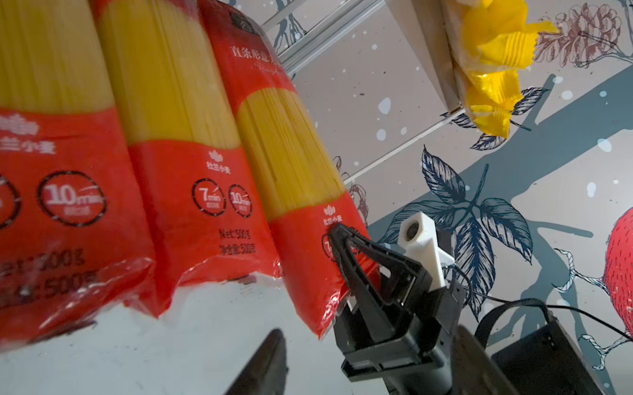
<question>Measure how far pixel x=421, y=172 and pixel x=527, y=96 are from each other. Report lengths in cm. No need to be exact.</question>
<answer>25 cm</answer>
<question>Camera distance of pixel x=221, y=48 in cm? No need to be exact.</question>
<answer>26 cm</answer>
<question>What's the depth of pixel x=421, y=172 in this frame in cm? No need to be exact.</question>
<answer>64 cm</answer>
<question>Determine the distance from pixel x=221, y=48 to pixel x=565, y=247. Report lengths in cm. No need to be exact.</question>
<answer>62 cm</answer>
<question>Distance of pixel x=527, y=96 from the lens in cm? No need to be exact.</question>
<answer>53 cm</answer>
